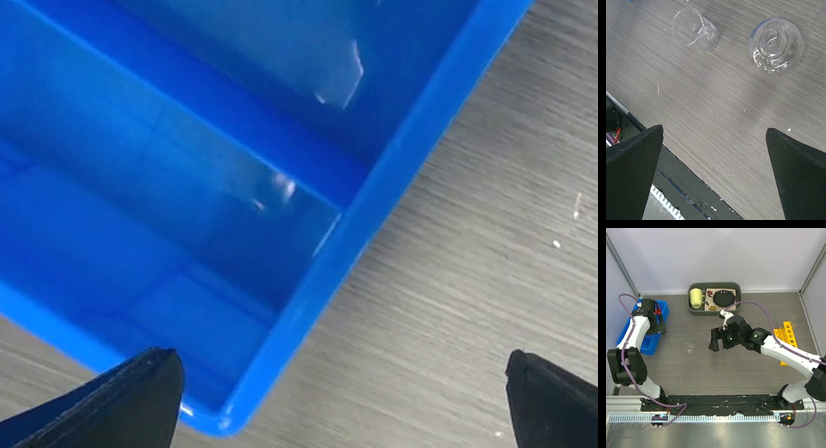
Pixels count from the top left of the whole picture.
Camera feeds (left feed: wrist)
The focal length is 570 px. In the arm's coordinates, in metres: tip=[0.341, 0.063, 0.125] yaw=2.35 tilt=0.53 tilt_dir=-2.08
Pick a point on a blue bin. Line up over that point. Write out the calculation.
Blue bin: at (110, 232)
Spot straight below the gripper: (386, 242)
Error right in the picture ≈ -0.118 m
Error up in the picture ≈ 0.006 m
Picture right, in the arm's axes = (cos(yaw), sin(yaw)) = (cos(2.35), sin(2.35)) = (-0.703, 0.711)
Picture up, in the arm's axes = (-sin(yaw), cos(yaw)) = (-0.711, -0.703)
Move = error right × picture right + error up × picture up = -0.118 × (-0.703, 0.711) + 0.006 × (-0.711, -0.703) = (0.079, -0.088) m
Target = tip + move = (0.341, 0.063) + (0.079, -0.088) = (0.420, -0.025) m
Distance to move = √(0.079² + (-0.088)²) = 0.118 m
Already lined up (within 0.02 m)? 0.118 ≥ 0.02, so no
